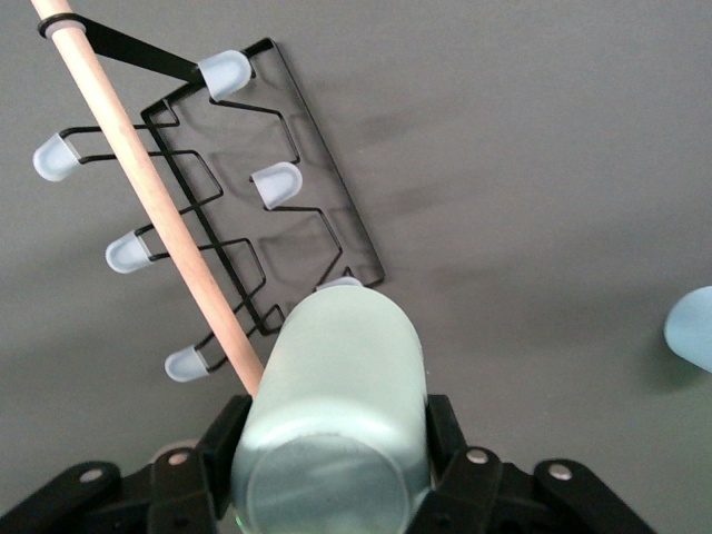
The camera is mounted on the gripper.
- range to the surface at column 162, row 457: 113 millimeters
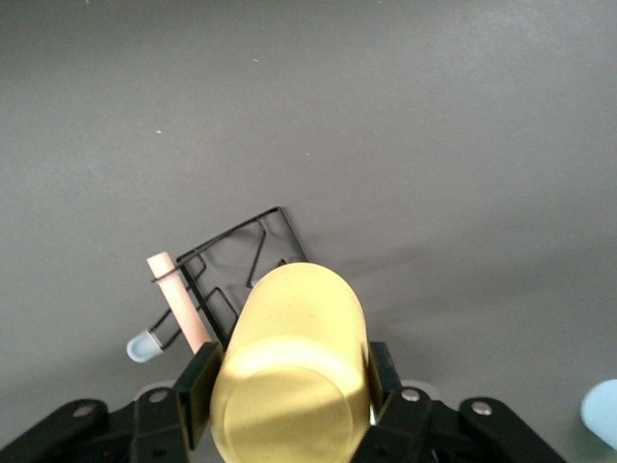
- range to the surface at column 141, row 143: 405 millimeters
